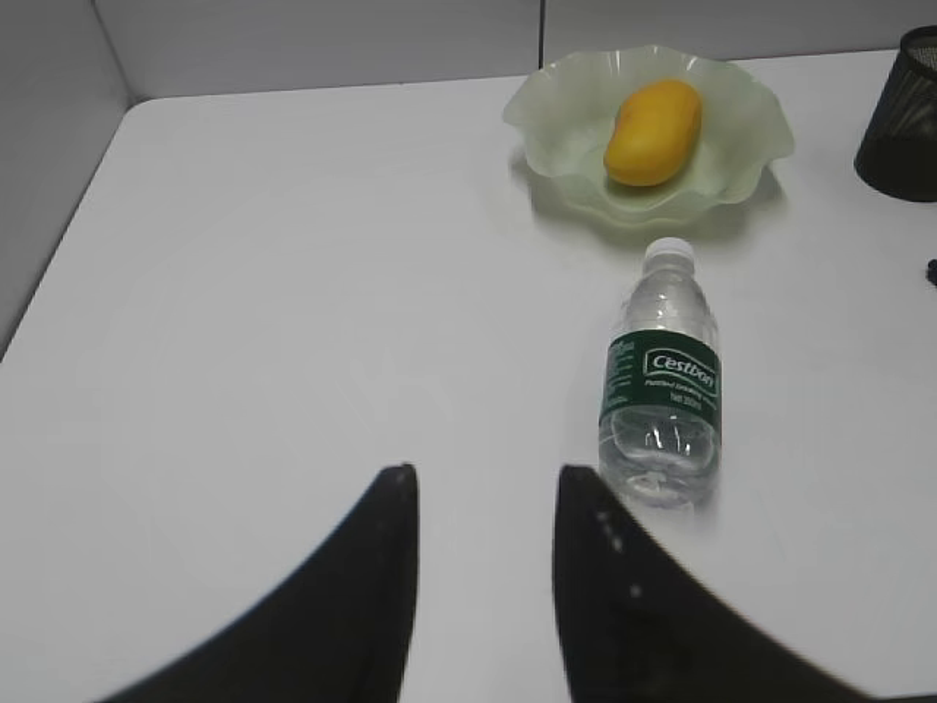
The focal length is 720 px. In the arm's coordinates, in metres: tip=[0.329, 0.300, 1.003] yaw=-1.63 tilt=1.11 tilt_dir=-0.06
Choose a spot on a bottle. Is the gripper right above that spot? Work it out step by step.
Bottle: at (662, 403)
Spot straight below the gripper: below the image
Offset right in the image ≈ 0.089 m
Offset up in the image ≈ 0.153 m
Image right, in the arm's axes = (cos(yaw), sin(yaw)) = (cos(-1.63), sin(-1.63)) = (-0.059, -0.998)
Image up, in the arm's axes = (-sin(yaw), cos(yaw)) = (0.998, -0.059)
Move = offset right × image right + offset up × image up = 0.089 × (-0.059, -0.998) + 0.153 × (0.998, -0.059) = (0.147, -0.098) m
Goal = tip + move = (0.329, 0.300) + (0.147, -0.098) = (0.476, 0.202) m
Distance to move = √(0.147² + (-0.098)²) = 0.177 m
Lined up (within 0.02 m)? 0.177 ≥ 0.02, so no
